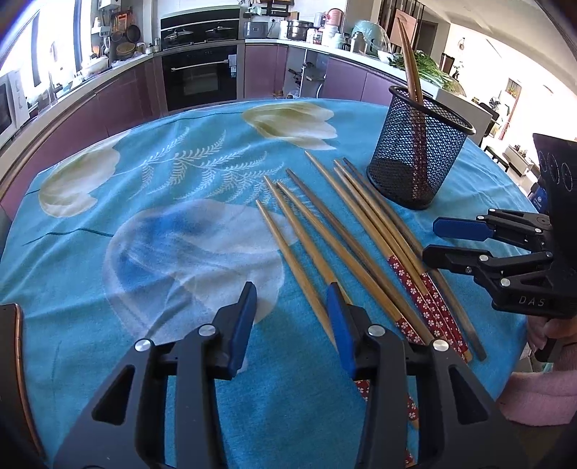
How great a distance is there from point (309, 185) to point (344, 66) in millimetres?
1199

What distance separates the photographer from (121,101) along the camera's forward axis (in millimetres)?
879

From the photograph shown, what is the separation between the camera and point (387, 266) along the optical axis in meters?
0.146

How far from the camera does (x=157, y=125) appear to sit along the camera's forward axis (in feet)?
0.729

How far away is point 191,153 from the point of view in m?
0.203

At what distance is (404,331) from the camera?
11.3cm

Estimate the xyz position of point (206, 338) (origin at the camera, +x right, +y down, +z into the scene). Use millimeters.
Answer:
(-30, 38, 70)

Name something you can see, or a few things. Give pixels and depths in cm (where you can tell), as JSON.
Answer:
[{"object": "oven", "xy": [200, 76], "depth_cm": 164.7}, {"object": "black mesh cup", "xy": [418, 155]}, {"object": "pink sleeve", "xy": [541, 400]}]

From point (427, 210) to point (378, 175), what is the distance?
0.062 m

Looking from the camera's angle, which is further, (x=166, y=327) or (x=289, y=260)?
(x=289, y=260)

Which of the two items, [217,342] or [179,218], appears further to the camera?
[179,218]

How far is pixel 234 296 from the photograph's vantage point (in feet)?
0.405

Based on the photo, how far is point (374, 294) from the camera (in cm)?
12.9

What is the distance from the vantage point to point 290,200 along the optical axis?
17.9 centimetres

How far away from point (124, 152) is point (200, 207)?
0.497ft

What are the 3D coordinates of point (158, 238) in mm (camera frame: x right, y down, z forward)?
(-96, 4, 141)

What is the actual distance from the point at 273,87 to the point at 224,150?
2.355 meters

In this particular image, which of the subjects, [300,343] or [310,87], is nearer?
[300,343]
